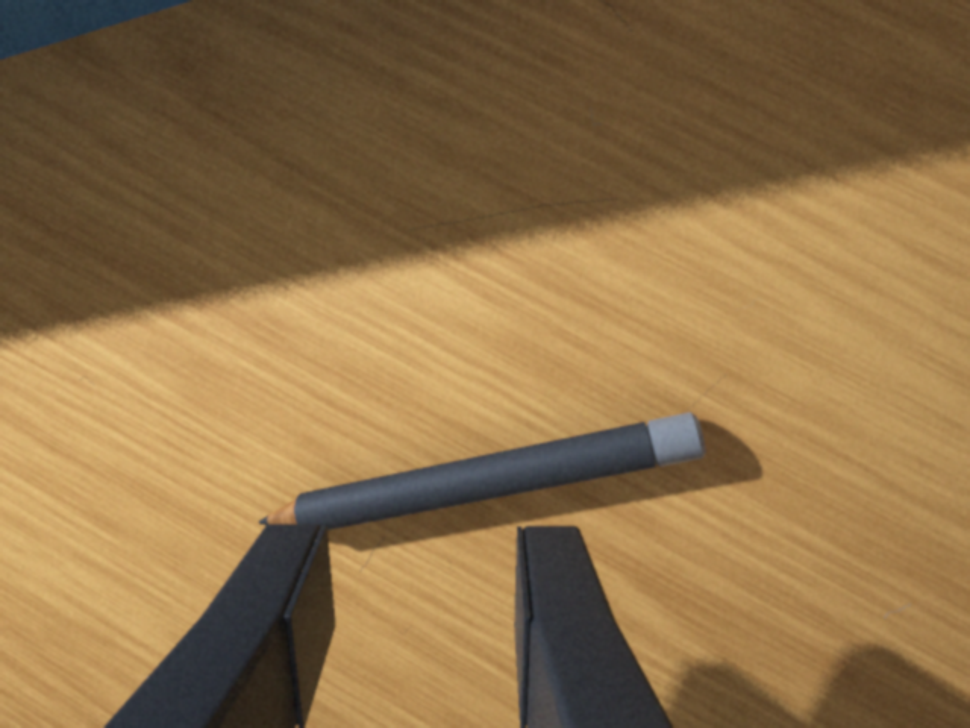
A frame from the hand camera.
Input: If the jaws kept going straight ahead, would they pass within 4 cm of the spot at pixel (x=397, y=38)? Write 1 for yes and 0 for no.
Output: 0
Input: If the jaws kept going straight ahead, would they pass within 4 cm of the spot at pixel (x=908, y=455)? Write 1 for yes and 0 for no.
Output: 0
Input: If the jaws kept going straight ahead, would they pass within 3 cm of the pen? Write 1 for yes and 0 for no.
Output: 1
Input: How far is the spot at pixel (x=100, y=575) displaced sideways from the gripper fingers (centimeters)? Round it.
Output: left by 9
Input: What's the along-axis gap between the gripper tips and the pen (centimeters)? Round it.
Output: 3
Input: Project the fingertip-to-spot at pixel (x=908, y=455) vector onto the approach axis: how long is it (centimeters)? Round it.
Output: 3
